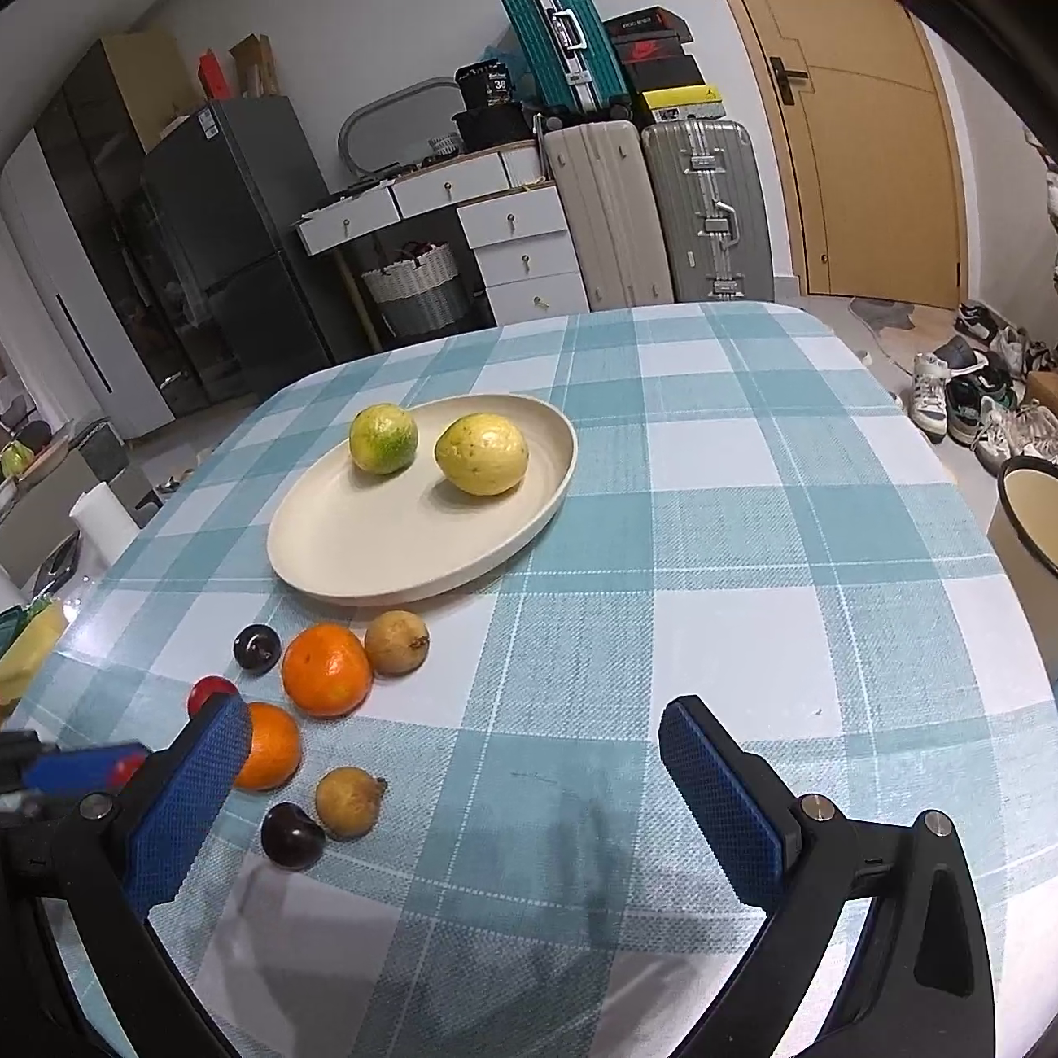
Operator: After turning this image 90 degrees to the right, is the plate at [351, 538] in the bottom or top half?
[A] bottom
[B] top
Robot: [B]
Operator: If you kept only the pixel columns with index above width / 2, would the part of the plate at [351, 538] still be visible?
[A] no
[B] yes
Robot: [A]
